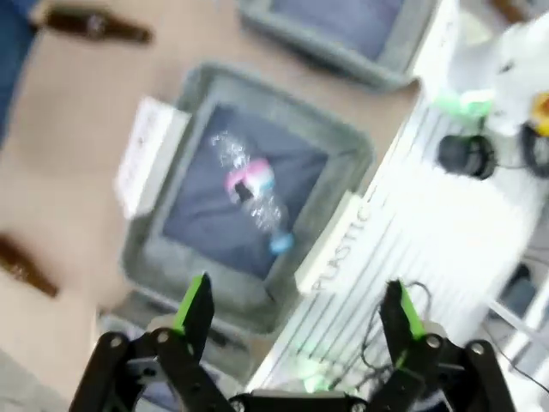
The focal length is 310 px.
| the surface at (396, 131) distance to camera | 41.9 centimetres |
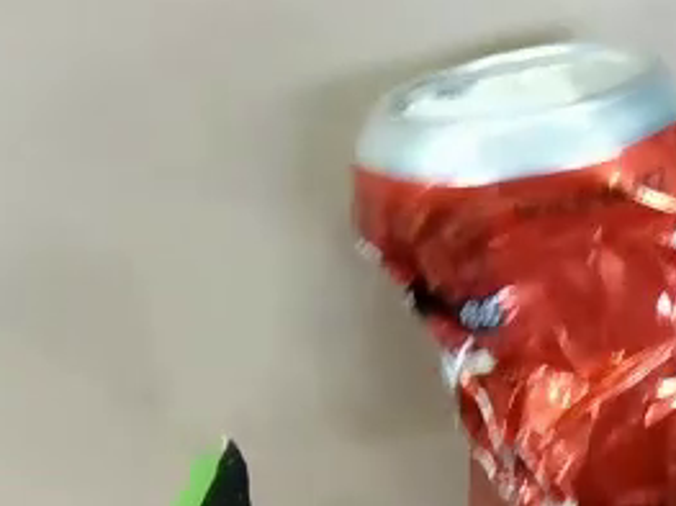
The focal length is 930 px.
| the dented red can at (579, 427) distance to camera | 13.0 centimetres |
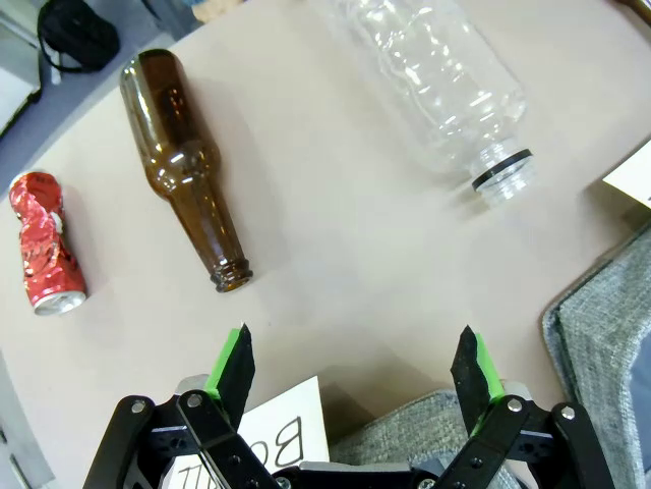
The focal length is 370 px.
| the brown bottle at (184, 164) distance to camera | 22.7 centimetres |
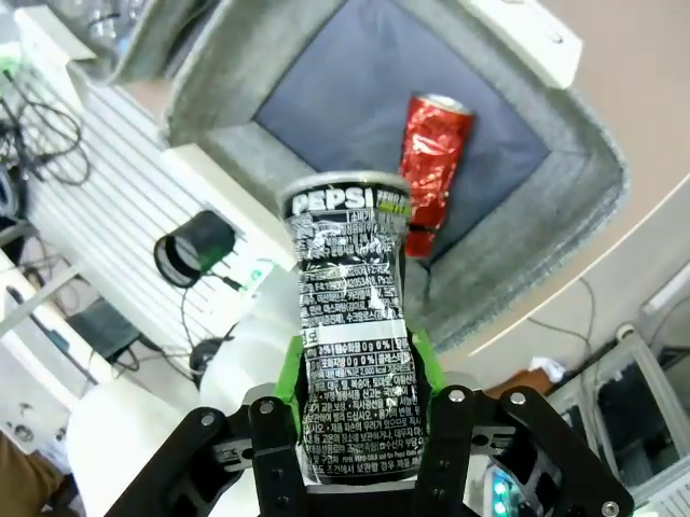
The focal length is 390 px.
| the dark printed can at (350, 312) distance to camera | 12.8 centimetres |
